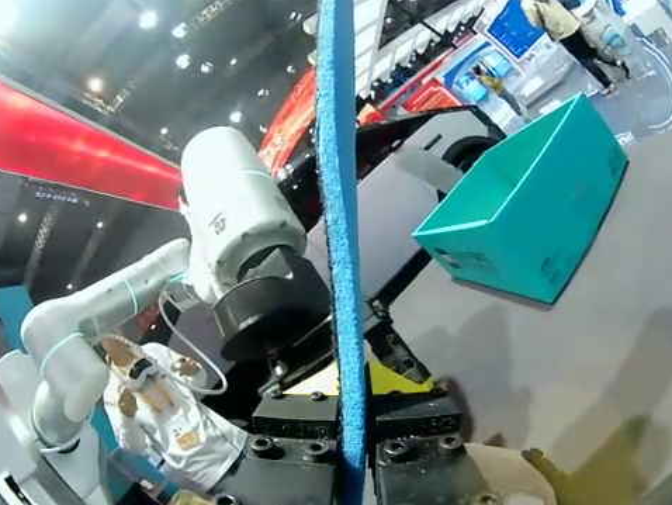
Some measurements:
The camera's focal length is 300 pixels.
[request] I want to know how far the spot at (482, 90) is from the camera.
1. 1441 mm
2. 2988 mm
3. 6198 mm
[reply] 3. 6198 mm
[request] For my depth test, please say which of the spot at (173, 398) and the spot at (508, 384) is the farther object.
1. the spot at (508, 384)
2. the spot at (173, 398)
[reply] 2. the spot at (173, 398)
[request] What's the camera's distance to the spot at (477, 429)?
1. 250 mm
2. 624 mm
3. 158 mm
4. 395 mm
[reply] 1. 250 mm
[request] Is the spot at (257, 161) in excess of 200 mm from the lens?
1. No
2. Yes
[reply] 2. Yes
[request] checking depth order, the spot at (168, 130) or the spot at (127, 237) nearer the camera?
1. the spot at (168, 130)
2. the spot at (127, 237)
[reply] 1. the spot at (168, 130)
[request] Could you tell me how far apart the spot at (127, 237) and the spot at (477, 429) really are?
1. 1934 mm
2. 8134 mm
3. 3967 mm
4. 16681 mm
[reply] 2. 8134 mm
